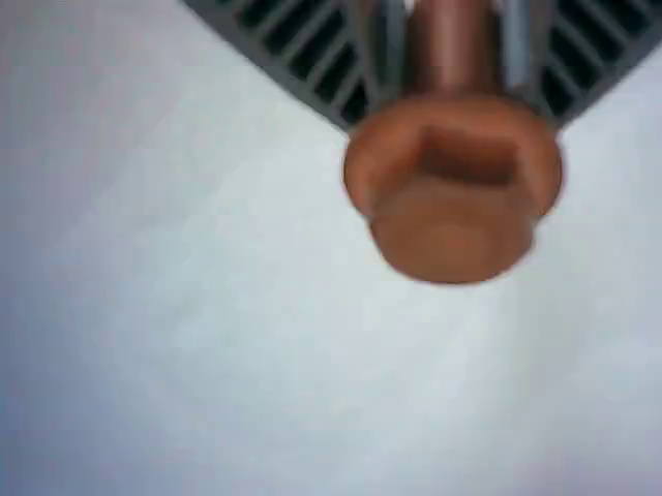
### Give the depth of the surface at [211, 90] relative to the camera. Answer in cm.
14.4 cm

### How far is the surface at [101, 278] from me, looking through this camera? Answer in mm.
185 mm

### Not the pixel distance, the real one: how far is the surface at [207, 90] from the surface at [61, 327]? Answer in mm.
124 mm

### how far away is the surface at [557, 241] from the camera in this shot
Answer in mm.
165 mm

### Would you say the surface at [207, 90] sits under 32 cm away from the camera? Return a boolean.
true

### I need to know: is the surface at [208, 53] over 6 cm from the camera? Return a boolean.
true

